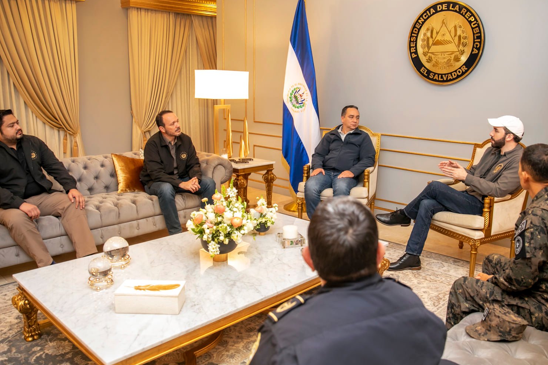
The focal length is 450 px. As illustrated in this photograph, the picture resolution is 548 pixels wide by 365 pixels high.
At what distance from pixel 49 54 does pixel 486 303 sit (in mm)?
5419

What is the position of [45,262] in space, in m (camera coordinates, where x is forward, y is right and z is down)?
(3.24, -1.57, 0.55)

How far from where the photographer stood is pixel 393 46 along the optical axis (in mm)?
4327

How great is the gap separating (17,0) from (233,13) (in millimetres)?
2466

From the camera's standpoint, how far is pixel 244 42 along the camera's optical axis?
587cm

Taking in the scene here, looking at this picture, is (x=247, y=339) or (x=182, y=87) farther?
(x=182, y=87)

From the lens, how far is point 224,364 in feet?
7.60

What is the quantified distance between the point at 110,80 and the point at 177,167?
2.69 metres

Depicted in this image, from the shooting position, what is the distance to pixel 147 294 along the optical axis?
2.02 meters

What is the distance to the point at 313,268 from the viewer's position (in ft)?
3.47

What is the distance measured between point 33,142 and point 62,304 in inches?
76.6

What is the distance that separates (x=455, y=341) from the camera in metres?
1.85

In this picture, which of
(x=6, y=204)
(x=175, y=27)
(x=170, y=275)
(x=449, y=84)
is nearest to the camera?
(x=170, y=275)

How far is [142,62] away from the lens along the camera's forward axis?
6352 millimetres

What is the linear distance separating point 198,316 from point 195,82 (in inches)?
121

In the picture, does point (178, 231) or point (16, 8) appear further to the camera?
point (16, 8)

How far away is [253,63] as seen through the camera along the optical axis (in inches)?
228

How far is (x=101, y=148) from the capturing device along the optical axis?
6.28 metres

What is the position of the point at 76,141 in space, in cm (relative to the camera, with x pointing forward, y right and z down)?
(588, -250, -52)

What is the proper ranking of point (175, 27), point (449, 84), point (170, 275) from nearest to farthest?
point (170, 275), point (449, 84), point (175, 27)

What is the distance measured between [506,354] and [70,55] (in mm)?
5642

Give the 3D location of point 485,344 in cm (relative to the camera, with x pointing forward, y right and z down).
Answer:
(179, 85, 65)

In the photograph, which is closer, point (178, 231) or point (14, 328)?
point (14, 328)
